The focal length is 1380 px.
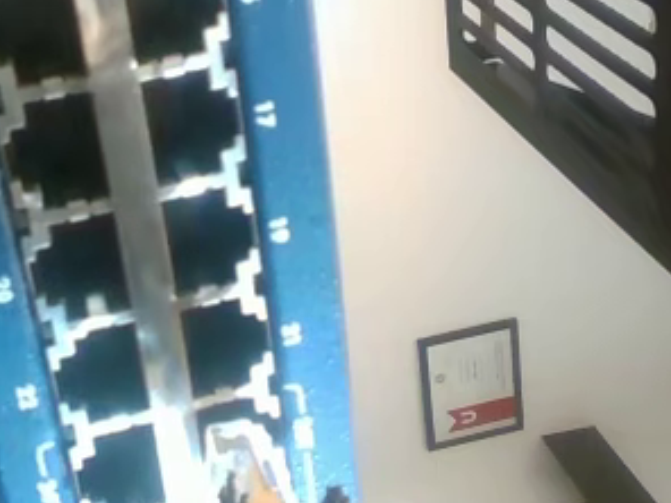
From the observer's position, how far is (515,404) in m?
4.265

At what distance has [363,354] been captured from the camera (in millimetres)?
3927

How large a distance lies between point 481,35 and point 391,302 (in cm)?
327.4

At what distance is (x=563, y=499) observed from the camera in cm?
437.5

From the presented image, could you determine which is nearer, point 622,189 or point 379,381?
point 622,189

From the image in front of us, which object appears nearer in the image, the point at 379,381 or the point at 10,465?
the point at 10,465

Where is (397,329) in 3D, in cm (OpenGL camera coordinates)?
(17.6, -22.1, -390.5)

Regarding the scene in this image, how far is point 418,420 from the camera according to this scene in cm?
412.7

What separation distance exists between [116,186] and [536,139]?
15.78 inches

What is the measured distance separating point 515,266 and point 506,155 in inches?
14.73

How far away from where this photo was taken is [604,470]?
13.878 ft

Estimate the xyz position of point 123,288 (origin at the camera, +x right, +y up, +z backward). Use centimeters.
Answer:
(-2.4, -0.4, -15.4)

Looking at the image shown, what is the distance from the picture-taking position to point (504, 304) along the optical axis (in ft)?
13.126

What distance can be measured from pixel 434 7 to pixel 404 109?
10.88 inches

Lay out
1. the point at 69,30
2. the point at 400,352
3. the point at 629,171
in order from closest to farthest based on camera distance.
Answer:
the point at 69,30, the point at 629,171, the point at 400,352

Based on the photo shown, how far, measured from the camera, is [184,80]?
0.146m

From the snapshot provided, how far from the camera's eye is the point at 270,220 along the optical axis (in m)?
0.156

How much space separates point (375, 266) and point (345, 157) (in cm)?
36.7

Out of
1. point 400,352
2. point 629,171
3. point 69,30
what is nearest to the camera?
point 69,30

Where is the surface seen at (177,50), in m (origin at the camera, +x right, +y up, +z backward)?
(-0.016, 0.021, -0.144)

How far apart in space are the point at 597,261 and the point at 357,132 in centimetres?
93.5

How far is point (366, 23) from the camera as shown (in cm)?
331.8

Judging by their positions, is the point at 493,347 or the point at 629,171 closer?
the point at 629,171
